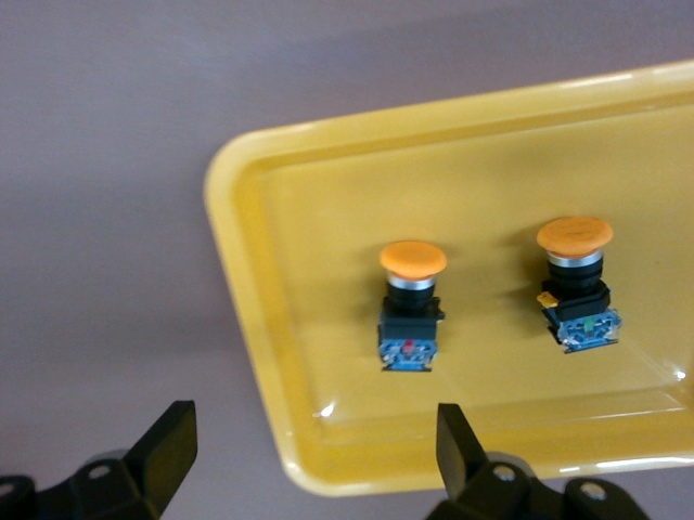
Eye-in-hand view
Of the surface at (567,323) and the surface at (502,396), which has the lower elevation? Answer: surface at (502,396)
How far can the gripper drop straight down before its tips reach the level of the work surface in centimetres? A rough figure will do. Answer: 12
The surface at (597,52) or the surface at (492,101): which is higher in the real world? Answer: surface at (492,101)
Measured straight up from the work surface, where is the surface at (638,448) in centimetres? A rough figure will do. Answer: 2
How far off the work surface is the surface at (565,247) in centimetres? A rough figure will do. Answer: 3
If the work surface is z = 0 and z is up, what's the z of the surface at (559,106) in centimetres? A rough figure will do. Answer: 2
